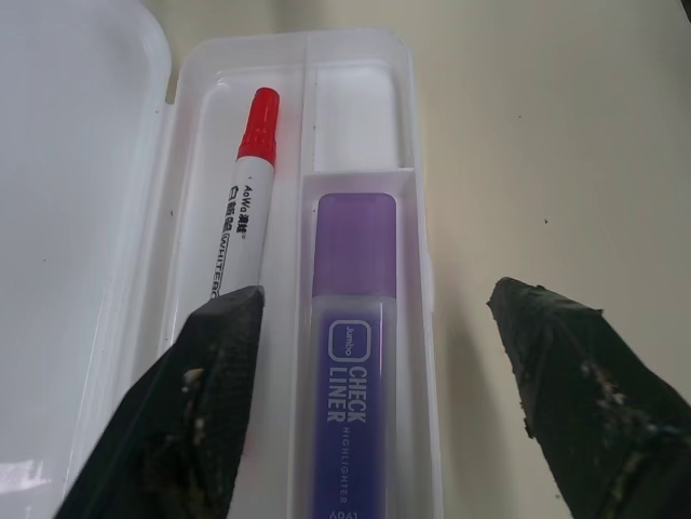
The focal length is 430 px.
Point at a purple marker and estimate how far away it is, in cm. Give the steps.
Position in the image: (353, 289)
Endpoints: (316, 356), (394, 356)
Span in pixels = 394 - 316 = 78 px
Physical span ≈ 2.2 cm
Distance = focal length × physical span / span in pixels = 430 × 2.2 / 78 = 12.1 cm
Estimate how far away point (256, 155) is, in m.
0.149
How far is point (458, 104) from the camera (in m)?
0.169
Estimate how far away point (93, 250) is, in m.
0.141
